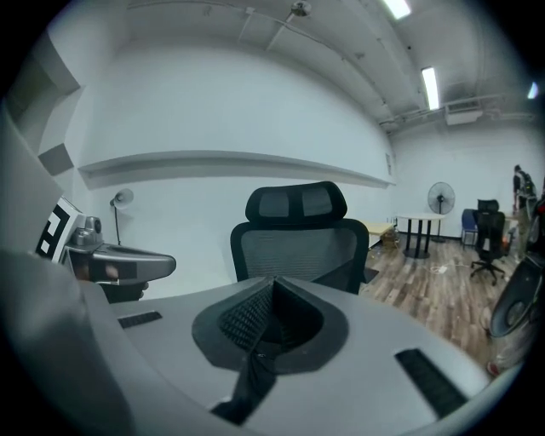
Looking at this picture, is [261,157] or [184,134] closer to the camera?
[184,134]

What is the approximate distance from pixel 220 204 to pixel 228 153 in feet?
1.285

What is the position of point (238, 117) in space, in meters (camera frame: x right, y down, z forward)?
(-0.279, -0.768, 0.850)

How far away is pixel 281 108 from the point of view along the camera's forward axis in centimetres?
101.8

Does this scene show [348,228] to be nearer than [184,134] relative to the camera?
Yes

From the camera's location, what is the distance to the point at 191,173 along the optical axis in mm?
839

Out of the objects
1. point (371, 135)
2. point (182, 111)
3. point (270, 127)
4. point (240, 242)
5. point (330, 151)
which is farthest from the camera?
point (371, 135)

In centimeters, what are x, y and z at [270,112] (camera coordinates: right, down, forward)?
(-2.8, -92.0, 97.1)

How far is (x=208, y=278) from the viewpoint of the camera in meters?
0.907

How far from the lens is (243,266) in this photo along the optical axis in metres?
0.487

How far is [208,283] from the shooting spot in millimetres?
906

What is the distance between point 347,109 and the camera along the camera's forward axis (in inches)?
60.96

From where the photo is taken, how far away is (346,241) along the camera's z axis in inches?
16.55

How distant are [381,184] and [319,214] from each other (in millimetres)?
3048

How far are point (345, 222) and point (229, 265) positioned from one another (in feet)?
3.018

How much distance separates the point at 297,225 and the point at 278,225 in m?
0.070

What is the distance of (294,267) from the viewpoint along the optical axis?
462 millimetres
